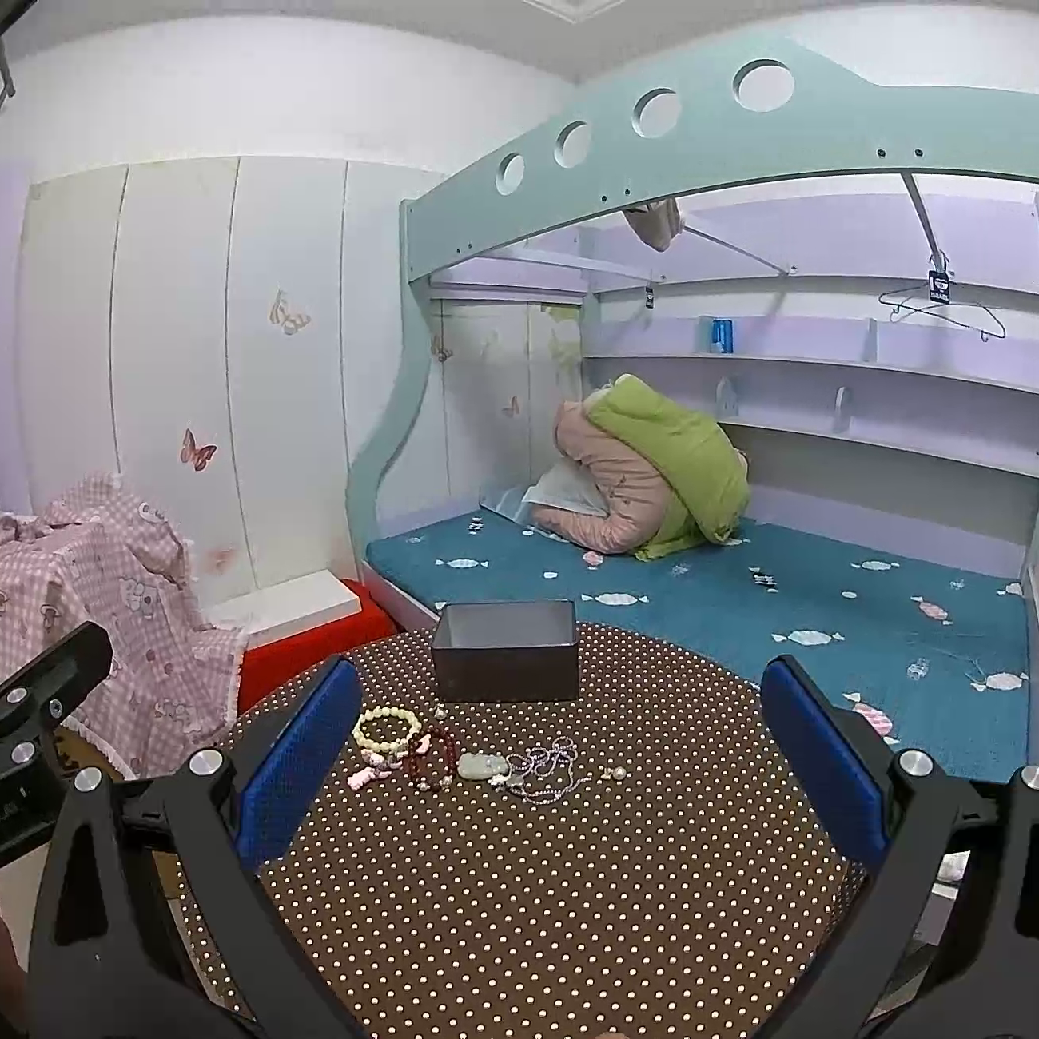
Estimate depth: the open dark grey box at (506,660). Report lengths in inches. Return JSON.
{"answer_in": 17.9}
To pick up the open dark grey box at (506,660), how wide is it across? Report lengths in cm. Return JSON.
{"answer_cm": 14.1}
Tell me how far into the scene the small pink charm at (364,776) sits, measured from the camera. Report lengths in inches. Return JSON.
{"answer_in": 14.1}
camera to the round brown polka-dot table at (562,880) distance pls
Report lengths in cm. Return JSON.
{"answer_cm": 27.3}
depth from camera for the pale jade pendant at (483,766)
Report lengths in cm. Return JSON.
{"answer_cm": 37.9}
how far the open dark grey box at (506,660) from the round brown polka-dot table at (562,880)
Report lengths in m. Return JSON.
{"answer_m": 0.221}
